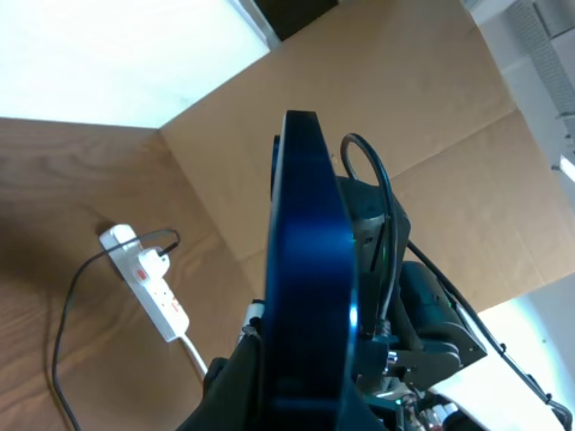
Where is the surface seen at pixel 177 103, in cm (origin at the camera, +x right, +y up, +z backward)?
(-25.7, 26.2, -91.2)

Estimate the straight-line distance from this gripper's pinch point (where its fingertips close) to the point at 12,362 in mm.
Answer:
432

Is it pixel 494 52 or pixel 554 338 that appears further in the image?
pixel 554 338

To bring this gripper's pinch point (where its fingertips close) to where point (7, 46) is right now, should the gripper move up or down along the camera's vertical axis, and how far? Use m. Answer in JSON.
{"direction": "up", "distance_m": 0.220}

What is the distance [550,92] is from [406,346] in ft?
11.873

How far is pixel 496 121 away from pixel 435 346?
770 millimetres

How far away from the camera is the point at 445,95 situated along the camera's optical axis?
2.834 feet

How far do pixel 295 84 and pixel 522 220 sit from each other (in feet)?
2.045

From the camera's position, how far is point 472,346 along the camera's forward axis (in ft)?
0.868

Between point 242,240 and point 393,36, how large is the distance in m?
0.607

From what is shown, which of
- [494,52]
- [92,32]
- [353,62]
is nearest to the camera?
[92,32]

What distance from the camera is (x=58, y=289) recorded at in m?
0.494

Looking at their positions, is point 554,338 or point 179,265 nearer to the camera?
point 179,265

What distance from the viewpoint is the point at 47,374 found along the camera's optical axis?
16.73 inches

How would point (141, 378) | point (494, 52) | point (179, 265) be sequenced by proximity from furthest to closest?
point (494, 52) → point (179, 265) → point (141, 378)

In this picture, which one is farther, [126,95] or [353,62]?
[353,62]

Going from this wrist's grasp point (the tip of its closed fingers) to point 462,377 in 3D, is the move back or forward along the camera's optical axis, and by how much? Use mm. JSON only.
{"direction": "forward", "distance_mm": 183}

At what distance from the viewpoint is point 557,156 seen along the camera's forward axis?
10.487 feet

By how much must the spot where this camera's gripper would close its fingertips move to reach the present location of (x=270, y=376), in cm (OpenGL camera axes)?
(-0.2, 1.0, 3.9)

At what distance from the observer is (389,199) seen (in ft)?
0.806

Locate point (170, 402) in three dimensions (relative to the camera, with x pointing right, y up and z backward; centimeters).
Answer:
(-17.2, -27.5, -56.9)

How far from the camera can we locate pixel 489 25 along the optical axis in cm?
307.8

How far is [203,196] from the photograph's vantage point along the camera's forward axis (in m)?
1.027

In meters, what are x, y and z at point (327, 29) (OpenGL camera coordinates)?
(0.090, 0.421, -0.877)

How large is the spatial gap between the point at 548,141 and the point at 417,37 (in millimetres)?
3007

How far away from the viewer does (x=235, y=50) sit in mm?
800

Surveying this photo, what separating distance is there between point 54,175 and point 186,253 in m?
0.312
